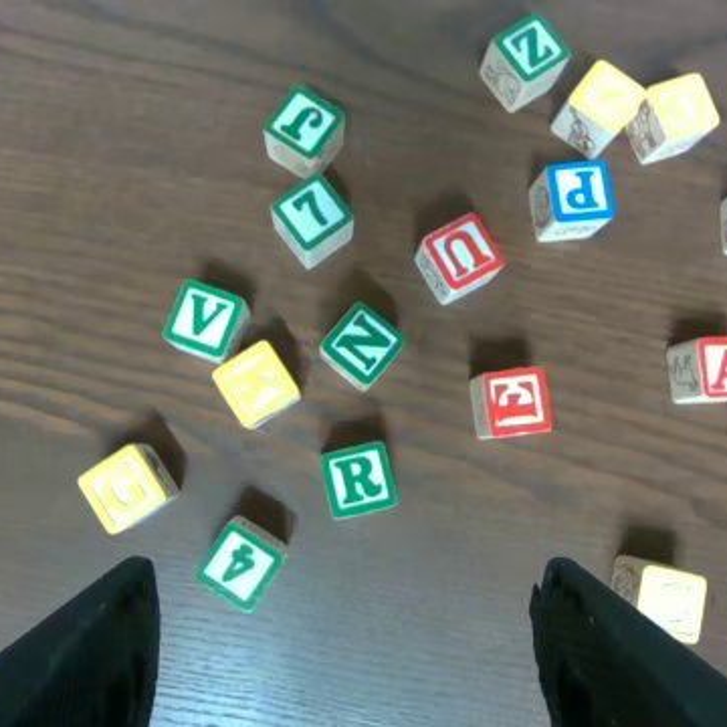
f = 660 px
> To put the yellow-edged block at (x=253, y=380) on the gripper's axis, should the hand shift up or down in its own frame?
down
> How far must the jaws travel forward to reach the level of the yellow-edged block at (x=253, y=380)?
0.195 meters
